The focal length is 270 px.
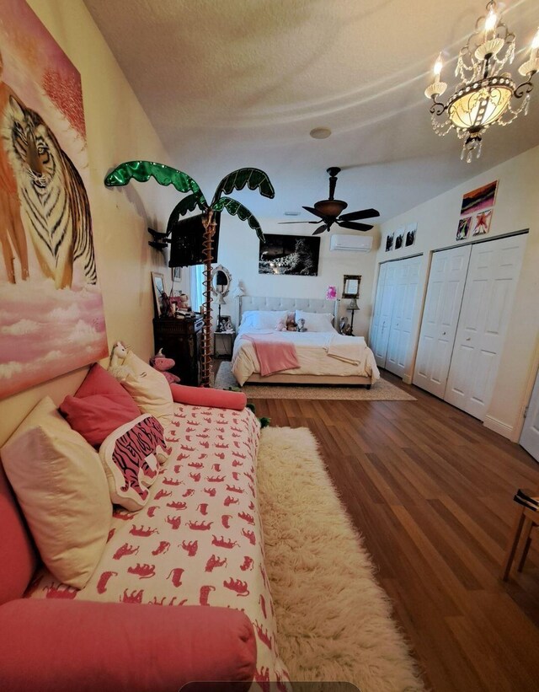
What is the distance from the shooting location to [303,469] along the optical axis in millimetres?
1978

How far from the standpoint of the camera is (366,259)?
549 cm

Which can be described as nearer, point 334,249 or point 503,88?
point 503,88

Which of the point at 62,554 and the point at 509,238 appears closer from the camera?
the point at 62,554

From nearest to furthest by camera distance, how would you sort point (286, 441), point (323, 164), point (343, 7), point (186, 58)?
point (343, 7)
point (186, 58)
point (286, 441)
point (323, 164)

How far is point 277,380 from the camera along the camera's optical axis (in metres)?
3.78

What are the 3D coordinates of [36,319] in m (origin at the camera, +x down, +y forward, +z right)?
(-0.10, 1.03, -0.90)

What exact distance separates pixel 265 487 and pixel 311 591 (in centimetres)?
65

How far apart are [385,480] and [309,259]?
4412 millimetres

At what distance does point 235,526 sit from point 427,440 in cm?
226

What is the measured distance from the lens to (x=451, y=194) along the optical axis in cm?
348

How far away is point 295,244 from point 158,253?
331 cm

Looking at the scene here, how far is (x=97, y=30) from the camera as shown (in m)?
1.47

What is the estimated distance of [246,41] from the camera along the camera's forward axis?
153cm

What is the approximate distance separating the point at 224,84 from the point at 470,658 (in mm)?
3270

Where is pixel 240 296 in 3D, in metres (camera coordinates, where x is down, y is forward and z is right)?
(-1.00, 5.37, -0.58)

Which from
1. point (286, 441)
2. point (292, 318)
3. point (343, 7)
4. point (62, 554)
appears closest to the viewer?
point (62, 554)

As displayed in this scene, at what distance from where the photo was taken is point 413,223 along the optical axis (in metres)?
4.27

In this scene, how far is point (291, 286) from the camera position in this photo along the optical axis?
5496 mm

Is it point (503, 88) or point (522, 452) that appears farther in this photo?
point (522, 452)

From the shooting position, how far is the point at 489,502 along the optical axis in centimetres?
181

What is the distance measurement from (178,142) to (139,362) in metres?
2.24

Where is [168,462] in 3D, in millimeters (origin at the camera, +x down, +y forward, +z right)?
(600, 1378, -519)
